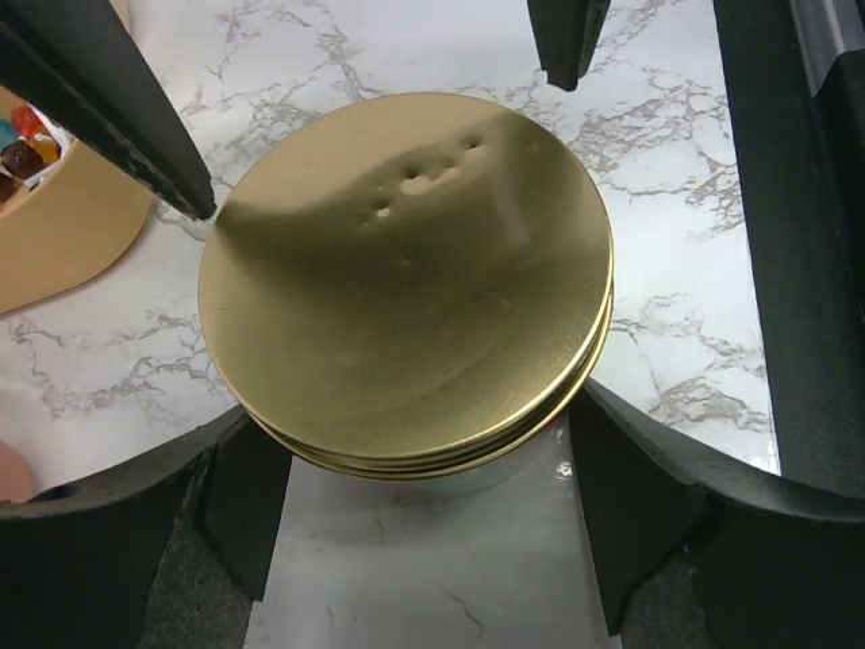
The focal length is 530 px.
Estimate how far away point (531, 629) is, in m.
0.131
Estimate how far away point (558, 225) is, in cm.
9.8
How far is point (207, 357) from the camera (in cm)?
17.8
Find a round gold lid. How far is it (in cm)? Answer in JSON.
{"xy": [407, 267], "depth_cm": 9.9}
